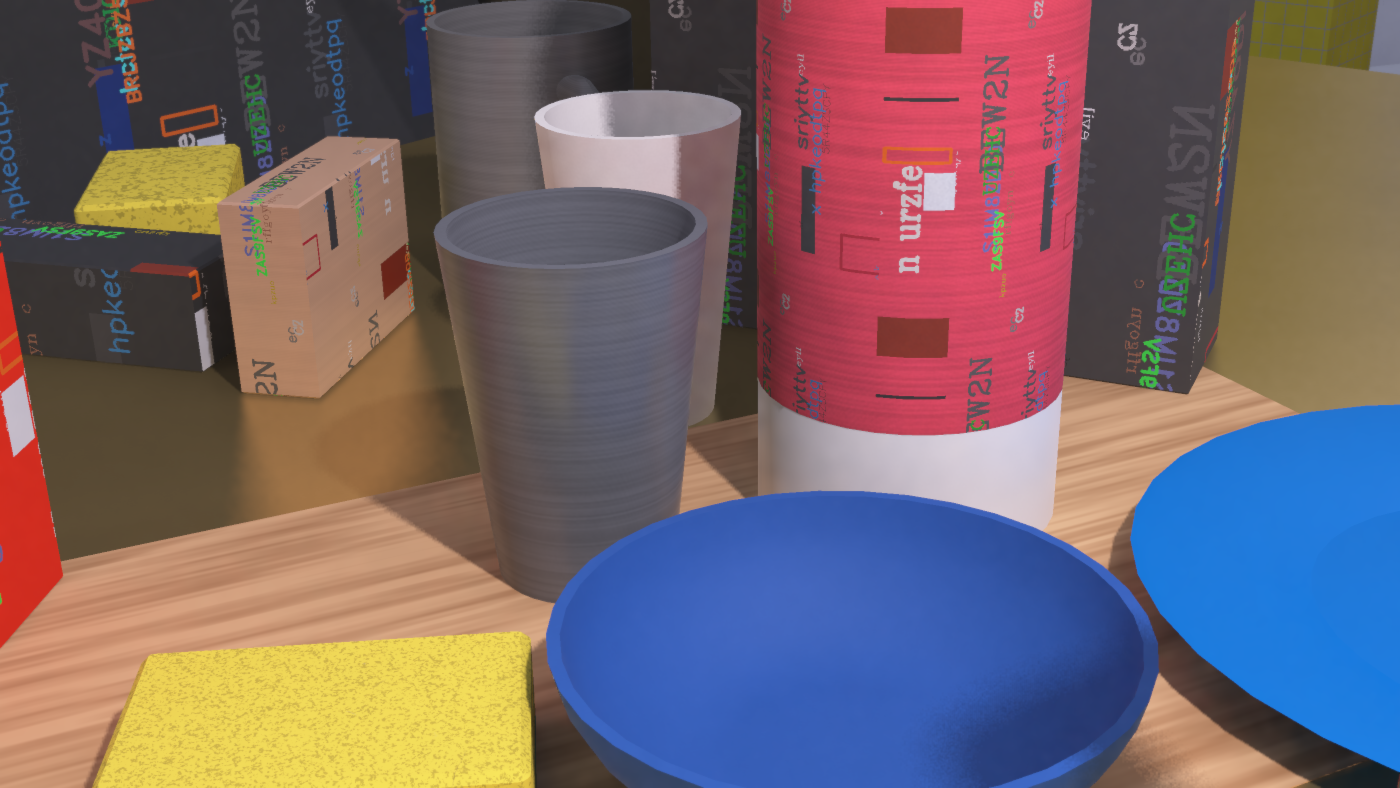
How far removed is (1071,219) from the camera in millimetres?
449

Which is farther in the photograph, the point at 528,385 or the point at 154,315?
the point at 154,315

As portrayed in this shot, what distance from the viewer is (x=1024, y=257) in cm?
43.5

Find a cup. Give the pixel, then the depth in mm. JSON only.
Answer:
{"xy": [574, 365], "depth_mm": 411}

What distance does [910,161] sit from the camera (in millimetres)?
418

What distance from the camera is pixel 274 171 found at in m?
0.59

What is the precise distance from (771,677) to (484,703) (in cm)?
7.8

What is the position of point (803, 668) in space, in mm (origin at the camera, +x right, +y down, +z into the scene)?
(25, 67, 408)

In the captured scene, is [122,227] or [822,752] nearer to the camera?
[822,752]

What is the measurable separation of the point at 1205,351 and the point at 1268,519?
138 mm

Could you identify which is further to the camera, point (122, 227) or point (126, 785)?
point (122, 227)

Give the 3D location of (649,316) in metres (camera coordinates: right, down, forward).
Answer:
(-0.012, -0.019, 0.412)

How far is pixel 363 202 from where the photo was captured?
0.60 m

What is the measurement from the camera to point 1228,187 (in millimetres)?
579

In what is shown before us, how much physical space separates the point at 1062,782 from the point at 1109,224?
284mm

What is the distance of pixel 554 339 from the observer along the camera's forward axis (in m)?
0.41

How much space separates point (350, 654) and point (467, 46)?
0.31 metres

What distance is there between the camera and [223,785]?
334mm
